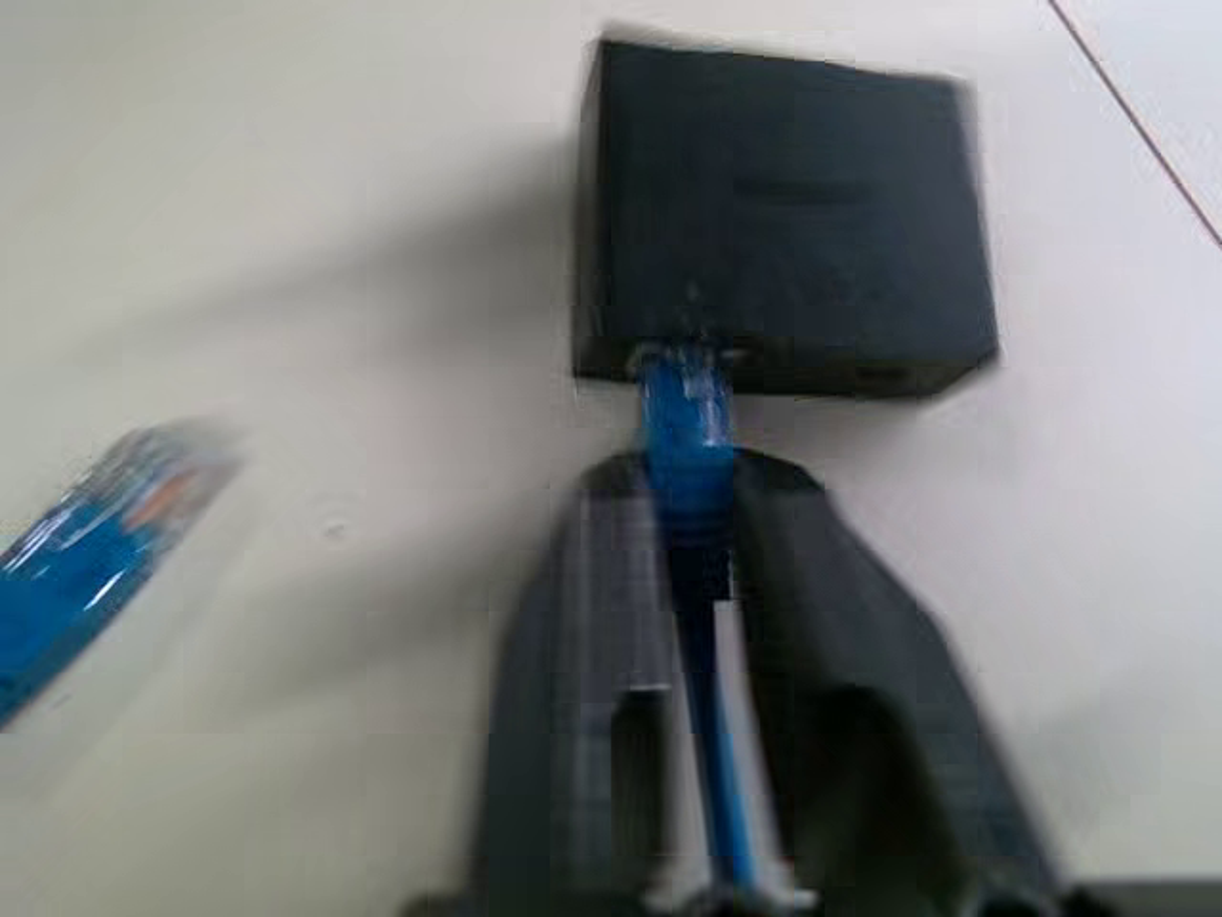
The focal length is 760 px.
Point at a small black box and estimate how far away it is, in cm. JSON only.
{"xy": [783, 213], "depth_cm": 9.5}
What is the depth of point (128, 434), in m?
0.10
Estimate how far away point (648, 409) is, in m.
0.09
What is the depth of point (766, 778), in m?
0.07
